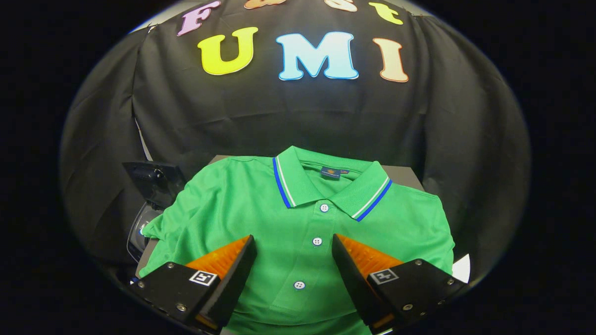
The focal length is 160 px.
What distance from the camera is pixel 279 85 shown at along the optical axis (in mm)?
651

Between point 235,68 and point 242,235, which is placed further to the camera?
point 235,68

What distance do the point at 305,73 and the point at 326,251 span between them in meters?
0.735

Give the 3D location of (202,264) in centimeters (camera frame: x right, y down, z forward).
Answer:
(-6.7, 7.7, 7.7)

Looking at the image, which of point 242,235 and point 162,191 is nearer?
point 242,235

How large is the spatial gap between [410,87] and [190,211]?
0.911 meters

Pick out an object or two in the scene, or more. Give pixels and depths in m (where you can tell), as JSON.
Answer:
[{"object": "green polo shirt", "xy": [253, 210], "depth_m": 0.166}, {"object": "grey table", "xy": [406, 174], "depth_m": 0.217}, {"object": "washing machine", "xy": [142, 225]}]

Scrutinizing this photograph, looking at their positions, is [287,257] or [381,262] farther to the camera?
[287,257]

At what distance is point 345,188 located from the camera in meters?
0.178

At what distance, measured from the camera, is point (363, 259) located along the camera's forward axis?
0.092 m

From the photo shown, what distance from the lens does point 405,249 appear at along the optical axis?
0.355ft

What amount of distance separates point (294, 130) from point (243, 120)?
10.29 inches

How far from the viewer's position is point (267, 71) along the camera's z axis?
0.609 m

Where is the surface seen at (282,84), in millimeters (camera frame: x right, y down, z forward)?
(-68, -434, 645)

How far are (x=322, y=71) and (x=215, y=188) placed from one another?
677 millimetres

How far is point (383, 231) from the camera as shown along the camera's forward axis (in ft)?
0.432

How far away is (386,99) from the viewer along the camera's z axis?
1.988ft

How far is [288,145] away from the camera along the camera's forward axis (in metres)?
0.824
